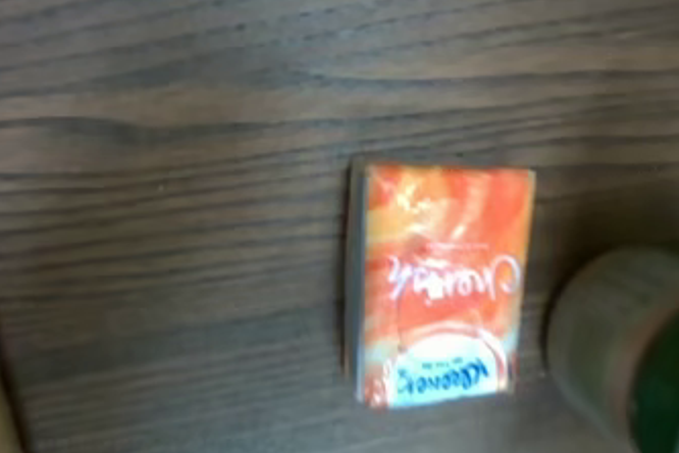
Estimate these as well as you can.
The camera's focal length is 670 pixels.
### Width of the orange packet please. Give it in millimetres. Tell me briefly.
It's about 53 millimetres across.

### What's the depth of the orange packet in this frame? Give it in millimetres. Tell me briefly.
194 millimetres from the camera.

